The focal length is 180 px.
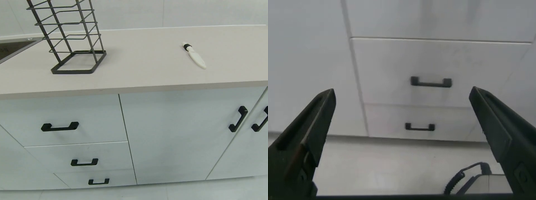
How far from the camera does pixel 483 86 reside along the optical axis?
48.3 cm

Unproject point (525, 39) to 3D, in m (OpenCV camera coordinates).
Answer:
(0.252, -0.124, 0.385)

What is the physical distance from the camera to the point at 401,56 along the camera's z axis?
0.401 meters

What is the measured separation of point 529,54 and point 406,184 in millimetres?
580

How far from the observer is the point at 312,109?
0.101 meters

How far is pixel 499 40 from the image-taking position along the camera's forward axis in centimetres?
38.3

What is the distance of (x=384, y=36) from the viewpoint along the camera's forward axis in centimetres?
36.1

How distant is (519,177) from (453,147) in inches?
29.94

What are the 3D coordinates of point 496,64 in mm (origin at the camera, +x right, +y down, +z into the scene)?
(216, -82, 430)

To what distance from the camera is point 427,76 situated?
44.9cm

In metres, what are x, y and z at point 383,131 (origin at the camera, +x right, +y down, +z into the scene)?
(-0.068, 0.113, 0.644)

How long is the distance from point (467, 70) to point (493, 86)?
101mm

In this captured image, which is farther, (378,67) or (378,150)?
(378,150)

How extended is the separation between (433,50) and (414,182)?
53.3cm

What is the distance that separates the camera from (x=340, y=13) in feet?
1.060

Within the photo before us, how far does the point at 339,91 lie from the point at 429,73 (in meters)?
0.241

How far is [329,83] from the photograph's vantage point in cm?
45.7

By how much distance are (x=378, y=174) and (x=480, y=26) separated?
0.620m

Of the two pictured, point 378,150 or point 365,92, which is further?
point 378,150

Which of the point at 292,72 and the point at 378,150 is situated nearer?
the point at 292,72

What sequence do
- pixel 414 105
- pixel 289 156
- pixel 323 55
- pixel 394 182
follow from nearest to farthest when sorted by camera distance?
pixel 289 156 → pixel 323 55 → pixel 414 105 → pixel 394 182

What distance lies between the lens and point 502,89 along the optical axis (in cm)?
49.9

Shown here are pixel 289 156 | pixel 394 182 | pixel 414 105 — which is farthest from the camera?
pixel 394 182
